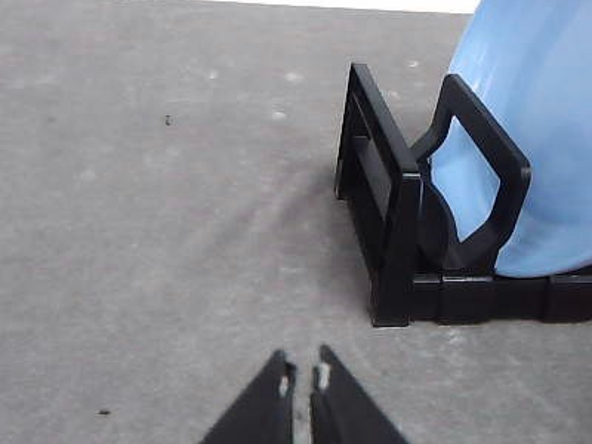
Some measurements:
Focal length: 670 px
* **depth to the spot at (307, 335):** 0.297 meters
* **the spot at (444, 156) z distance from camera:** 0.378 meters
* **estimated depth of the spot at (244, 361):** 0.280 meters
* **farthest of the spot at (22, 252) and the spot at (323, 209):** the spot at (323, 209)
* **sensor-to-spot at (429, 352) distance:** 0.293 meters
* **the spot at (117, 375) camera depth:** 0.270 meters
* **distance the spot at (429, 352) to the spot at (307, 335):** 0.054 meters
